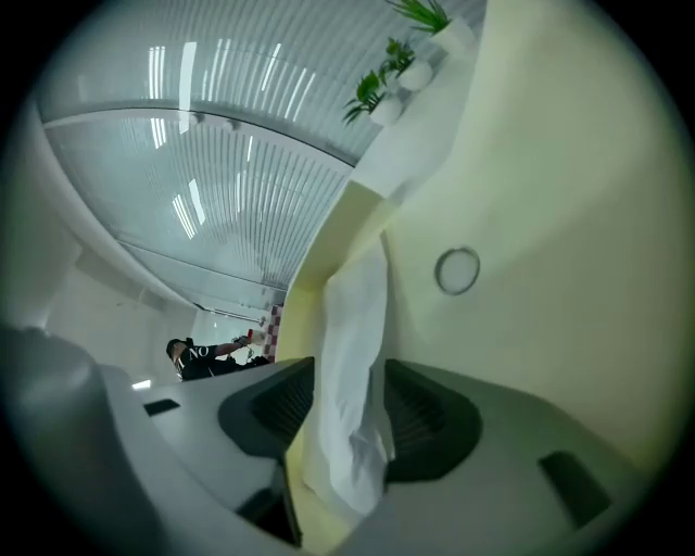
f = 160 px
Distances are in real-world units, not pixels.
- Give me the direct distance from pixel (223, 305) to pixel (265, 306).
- Roughly 1.14 m.
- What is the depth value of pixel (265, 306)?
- It's 1.93 m away.
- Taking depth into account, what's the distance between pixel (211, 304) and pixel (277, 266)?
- The distance is about 2.61 m.
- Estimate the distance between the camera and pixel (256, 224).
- I'd estimate 0.63 m.
